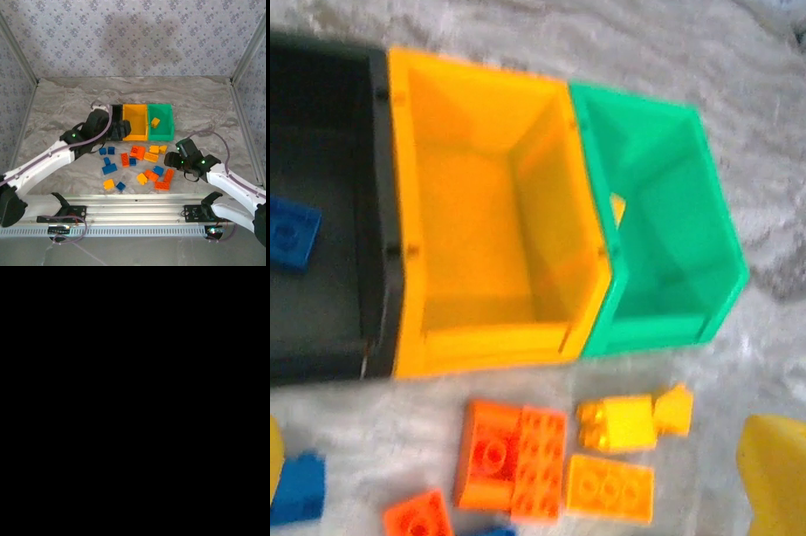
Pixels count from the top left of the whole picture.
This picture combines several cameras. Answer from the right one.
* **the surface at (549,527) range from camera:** 29.0 centimetres
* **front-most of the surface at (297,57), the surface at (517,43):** the surface at (297,57)
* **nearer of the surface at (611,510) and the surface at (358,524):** the surface at (358,524)
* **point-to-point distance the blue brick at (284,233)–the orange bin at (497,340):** 13.6 centimetres
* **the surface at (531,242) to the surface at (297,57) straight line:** 18.5 centimetres
